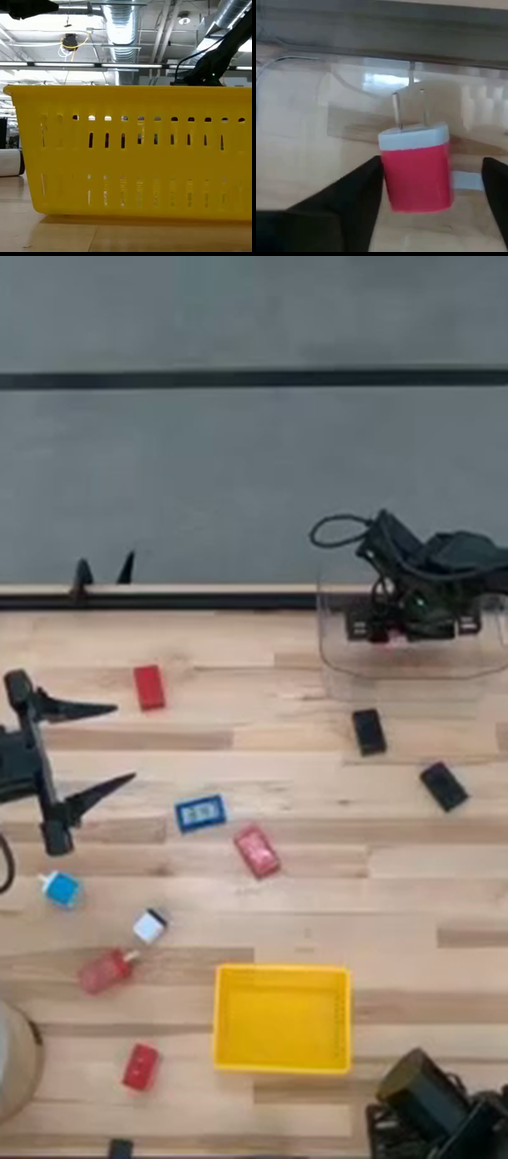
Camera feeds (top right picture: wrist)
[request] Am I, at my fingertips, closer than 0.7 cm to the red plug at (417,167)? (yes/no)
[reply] No.
